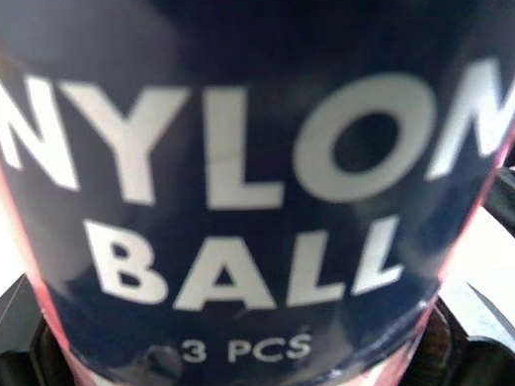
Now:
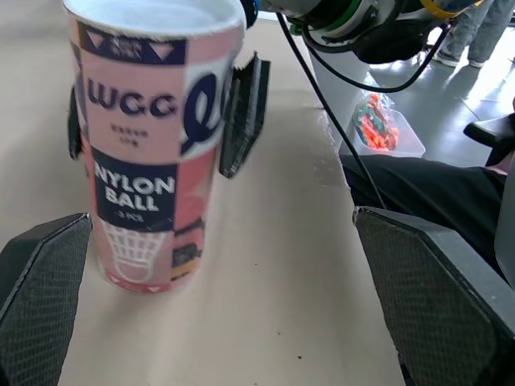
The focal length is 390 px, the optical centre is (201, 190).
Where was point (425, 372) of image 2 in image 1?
on the gripper
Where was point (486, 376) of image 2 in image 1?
on the gripper
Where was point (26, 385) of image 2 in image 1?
on the gripper
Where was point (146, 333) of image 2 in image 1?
out of view
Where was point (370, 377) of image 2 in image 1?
out of view
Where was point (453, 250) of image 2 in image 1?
on the gripper
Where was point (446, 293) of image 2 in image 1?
on the gripper
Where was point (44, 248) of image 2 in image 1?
on the gripper
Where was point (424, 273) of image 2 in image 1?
on the gripper
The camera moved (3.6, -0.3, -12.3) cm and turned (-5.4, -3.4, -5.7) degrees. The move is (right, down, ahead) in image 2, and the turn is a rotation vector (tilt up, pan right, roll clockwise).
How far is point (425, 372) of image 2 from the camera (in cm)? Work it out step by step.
Match in image 1: it moves with the camera, so can't triangulate
Depth: about 7.1 cm
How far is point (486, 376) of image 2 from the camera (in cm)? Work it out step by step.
Match in image 1: it moves with the camera, so can't triangulate
Depth: about 5.8 cm
